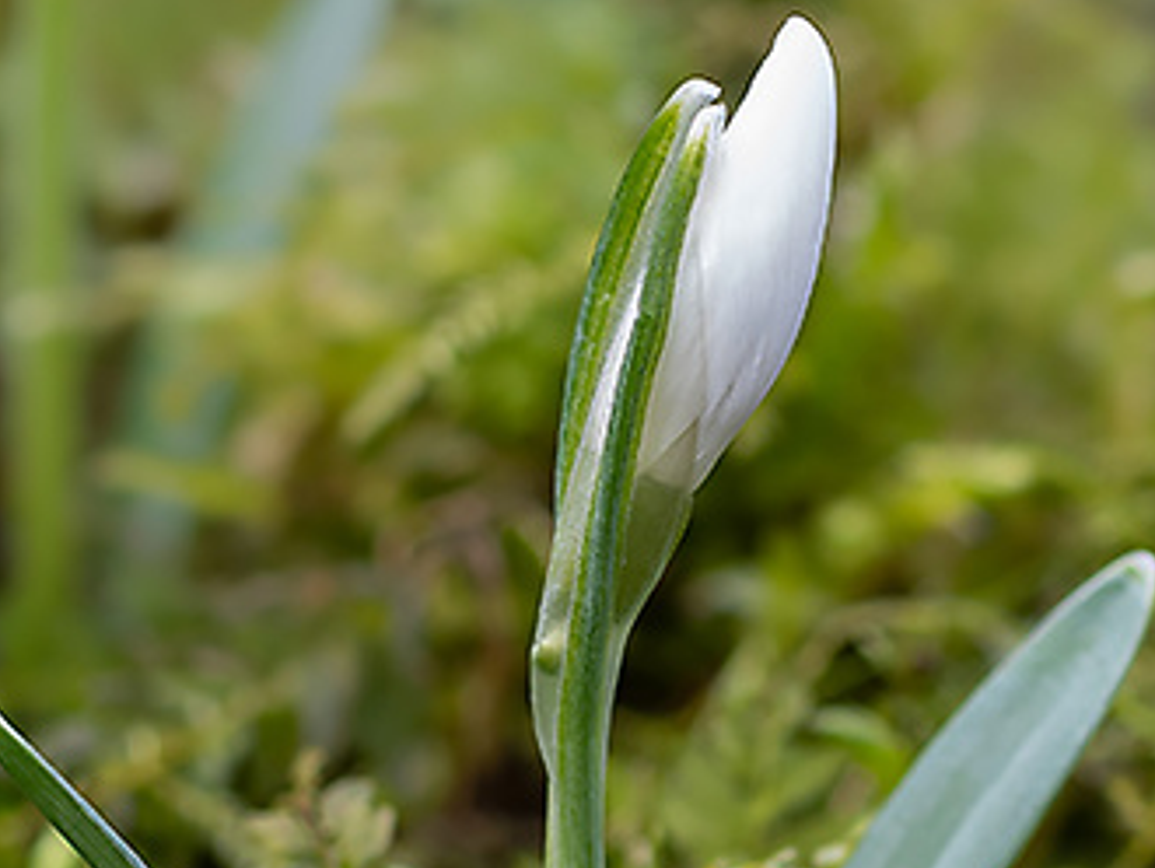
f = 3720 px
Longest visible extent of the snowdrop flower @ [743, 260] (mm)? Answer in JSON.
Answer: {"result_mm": 21}
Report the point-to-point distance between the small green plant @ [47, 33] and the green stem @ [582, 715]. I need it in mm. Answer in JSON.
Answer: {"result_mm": 94}
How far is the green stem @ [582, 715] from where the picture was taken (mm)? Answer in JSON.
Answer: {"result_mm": 165}
